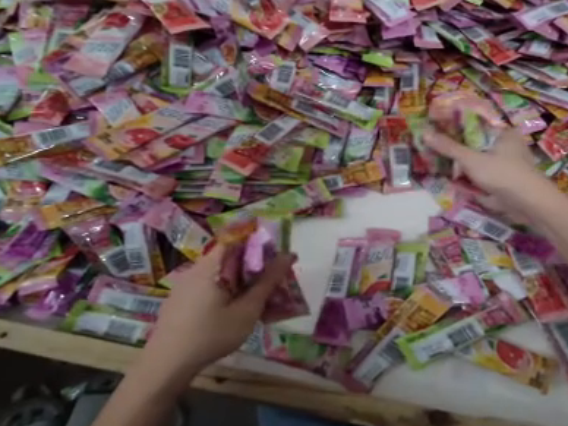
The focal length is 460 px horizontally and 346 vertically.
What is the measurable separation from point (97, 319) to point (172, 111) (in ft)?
0.816

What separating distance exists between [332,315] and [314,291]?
3.9cm

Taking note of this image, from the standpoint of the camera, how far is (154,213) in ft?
1.454

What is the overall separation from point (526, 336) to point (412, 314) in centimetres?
9.6

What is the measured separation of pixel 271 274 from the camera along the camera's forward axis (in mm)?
362

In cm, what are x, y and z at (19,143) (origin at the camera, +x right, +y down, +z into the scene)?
(-23.0, -8.8, 45.8)

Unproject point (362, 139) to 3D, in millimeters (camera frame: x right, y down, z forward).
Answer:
(86, -106, 491)

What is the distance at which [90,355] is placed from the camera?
1.435ft

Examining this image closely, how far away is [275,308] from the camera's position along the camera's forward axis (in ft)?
1.246

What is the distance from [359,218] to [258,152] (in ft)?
0.445

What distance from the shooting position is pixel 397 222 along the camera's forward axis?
465 mm

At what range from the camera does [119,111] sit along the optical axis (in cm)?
46.0

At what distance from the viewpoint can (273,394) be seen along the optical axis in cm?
38.6

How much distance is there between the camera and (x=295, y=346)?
1.391ft

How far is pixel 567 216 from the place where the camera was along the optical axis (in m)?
0.288

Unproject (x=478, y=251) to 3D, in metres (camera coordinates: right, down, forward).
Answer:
(0.182, 0.049, 0.422)
